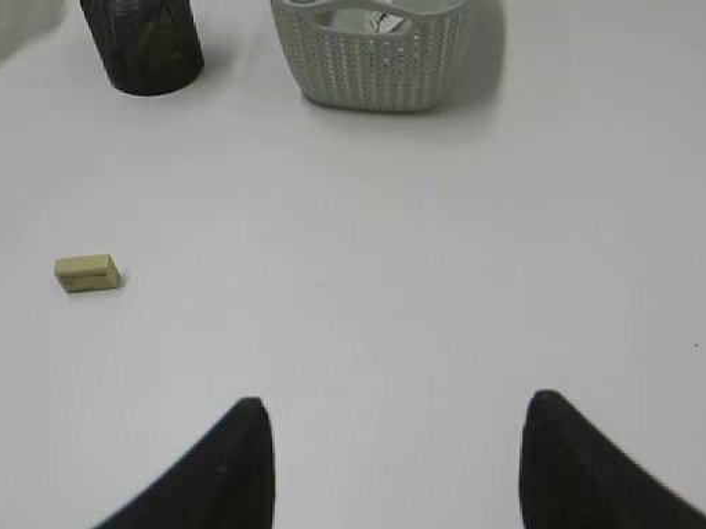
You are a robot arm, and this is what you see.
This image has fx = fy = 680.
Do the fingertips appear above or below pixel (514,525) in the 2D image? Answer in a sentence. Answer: In the 2D image, the fingertips are above pixel (514,525).
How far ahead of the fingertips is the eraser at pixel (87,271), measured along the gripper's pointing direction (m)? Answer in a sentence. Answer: The along-axis distance from the fingertips to the eraser at pixel (87,271) works out to 0.286 meters.
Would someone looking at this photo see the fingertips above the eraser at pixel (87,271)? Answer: No.
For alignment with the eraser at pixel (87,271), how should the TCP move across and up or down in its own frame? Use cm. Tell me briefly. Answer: Go 18.2 centimeters left and 7.7 centimeters down.
